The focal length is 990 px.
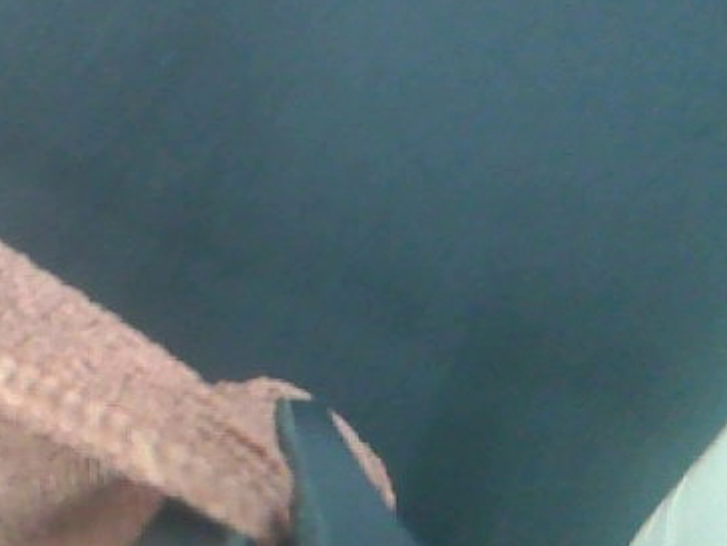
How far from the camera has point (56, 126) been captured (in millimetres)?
524

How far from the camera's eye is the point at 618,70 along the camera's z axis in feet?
1.968

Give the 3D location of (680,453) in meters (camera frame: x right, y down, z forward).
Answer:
(0.144, 0.082, 0.484)

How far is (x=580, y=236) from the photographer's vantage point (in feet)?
1.764

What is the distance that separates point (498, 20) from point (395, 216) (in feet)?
0.528

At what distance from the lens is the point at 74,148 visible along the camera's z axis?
0.518 metres

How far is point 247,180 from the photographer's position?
0.525 meters

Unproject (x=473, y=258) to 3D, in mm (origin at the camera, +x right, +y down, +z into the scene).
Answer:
(56, -8, 521)

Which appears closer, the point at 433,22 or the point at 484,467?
the point at 484,467

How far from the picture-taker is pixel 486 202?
1.771ft

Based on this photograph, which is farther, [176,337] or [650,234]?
[650,234]

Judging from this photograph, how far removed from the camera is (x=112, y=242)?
1.617 feet

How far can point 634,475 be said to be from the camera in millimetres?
476

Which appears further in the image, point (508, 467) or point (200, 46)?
point (200, 46)

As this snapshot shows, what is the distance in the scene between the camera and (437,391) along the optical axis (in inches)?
18.91

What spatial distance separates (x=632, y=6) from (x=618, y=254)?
0.601ft

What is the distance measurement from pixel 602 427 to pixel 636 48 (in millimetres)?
247

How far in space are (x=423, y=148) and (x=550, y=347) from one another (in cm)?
13.0

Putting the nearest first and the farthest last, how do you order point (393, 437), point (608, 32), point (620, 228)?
point (393, 437) → point (620, 228) → point (608, 32)

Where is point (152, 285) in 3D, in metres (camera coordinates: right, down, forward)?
(-0.104, 0.007, 0.484)

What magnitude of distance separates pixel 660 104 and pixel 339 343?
0.248m

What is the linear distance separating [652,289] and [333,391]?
6.93 inches

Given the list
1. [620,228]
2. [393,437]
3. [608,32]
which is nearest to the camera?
[393,437]
